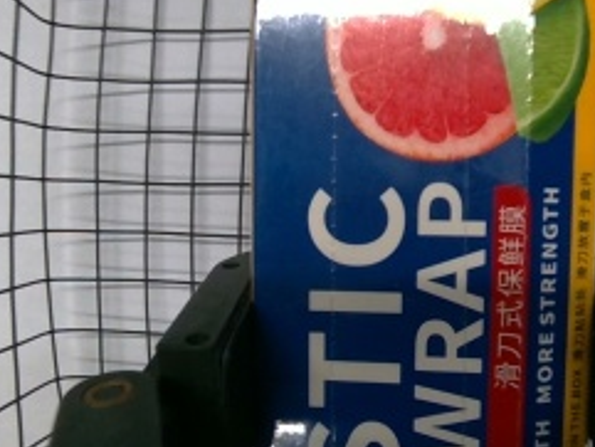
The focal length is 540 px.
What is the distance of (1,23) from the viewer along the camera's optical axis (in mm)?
159

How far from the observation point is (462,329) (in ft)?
0.215

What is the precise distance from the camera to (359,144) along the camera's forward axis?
0.068 metres

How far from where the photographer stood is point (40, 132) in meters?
0.157

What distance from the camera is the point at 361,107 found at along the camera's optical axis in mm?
68

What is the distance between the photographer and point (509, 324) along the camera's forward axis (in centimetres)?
6.4

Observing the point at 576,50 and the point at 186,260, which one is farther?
the point at 186,260

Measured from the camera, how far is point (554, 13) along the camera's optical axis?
0.063 m

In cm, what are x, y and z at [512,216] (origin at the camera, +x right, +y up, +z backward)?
(2.7, 0.1, -6.4)

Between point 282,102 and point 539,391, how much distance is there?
0.049m

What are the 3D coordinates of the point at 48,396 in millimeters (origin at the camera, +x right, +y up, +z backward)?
(-69, -49, -158)

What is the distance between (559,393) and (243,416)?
0.133 ft

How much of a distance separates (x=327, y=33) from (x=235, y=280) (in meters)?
0.036

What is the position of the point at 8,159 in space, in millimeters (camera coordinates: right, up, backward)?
(-79, 17, -160)

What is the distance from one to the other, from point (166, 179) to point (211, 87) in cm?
2.7

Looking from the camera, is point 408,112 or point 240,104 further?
point 240,104

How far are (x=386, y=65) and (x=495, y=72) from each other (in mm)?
13

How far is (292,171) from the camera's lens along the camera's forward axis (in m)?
0.070

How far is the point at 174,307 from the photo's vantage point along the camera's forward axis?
5.85 inches

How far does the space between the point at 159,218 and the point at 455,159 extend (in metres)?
0.101
